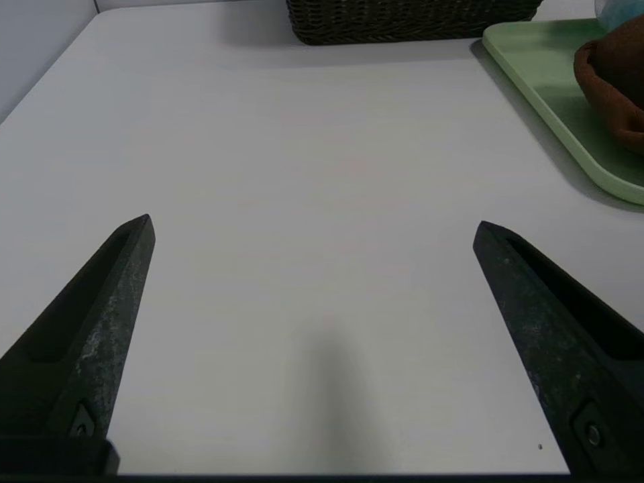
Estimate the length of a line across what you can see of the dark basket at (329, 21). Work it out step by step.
Actual span ≈ 20.3 cm
Edge pixels: (291, 22), (500, 22)
Span in pixels = 500 − 291 = 209 px
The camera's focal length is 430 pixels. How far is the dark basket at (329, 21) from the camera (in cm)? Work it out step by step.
Distance from the camera = focal length × actual span ÷ span in pixels = 430 × 20.3 ÷ 209 = 41.8 cm
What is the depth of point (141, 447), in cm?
16.7
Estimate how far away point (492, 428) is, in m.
0.164
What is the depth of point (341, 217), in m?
0.252
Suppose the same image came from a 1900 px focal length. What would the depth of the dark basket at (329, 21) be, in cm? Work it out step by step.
Distance from the camera = focal length × actual span ÷ span in pixels = 1900 × 20.3 ÷ 209 = 184.5 cm
